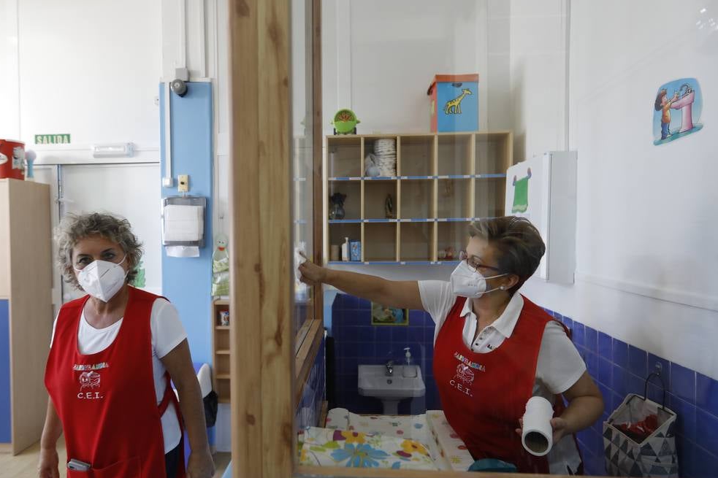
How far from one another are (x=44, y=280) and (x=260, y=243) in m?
3.39

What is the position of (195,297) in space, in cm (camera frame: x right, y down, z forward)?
(-117, 42, 312)

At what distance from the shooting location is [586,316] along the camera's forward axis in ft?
5.45

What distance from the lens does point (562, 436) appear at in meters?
1.17

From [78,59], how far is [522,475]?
3.91 m

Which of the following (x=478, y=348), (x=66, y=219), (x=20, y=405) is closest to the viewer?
(x=478, y=348)

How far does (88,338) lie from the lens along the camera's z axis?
1376 mm

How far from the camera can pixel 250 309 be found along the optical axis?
74 cm

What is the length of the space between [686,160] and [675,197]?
0.11m

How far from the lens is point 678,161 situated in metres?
1.35

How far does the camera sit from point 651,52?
1.46 metres

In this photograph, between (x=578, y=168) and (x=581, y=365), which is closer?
(x=581, y=365)

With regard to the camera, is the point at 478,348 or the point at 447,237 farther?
the point at 447,237

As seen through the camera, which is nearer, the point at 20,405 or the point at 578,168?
the point at 578,168

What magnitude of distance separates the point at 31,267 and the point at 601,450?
141 inches

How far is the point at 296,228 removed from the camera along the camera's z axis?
0.90 m

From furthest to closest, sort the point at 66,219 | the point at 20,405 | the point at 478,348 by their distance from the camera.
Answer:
the point at 20,405
the point at 66,219
the point at 478,348

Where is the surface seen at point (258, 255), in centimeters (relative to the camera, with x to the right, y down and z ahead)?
(-17, 3, 74)

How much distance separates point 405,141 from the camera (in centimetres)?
174

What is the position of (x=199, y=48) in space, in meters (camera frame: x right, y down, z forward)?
(-1.14, -1.35, 3.13)

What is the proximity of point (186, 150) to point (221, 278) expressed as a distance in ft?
3.08

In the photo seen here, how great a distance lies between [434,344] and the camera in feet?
4.65

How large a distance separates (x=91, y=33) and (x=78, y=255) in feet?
8.75
